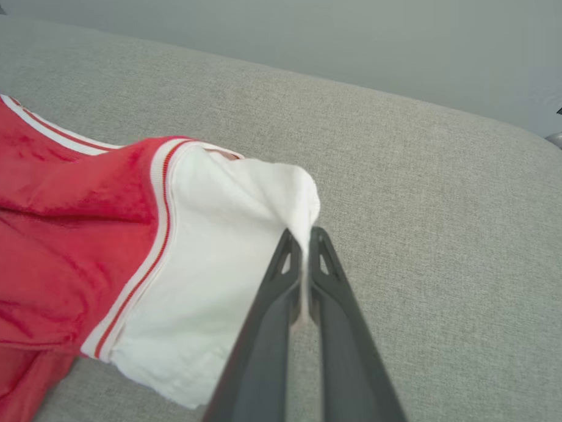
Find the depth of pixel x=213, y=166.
14.5 centimeters
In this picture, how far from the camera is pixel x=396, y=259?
22.0 centimeters
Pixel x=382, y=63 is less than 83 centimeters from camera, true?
yes
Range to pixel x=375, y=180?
25.3 centimeters
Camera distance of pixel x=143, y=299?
15.4 centimeters
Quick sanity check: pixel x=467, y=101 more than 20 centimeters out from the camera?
yes
